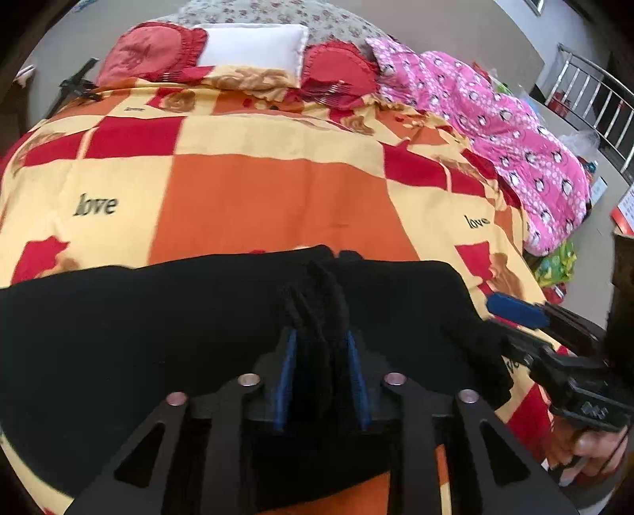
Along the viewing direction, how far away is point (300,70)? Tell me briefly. Looks like 0.537 m.
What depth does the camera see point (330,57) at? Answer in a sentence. Its depth is about 0.535 m.
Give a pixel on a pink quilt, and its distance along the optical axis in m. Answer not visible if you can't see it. (495,119), 0.614 m
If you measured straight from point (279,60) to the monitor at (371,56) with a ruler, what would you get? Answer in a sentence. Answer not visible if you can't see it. not visible
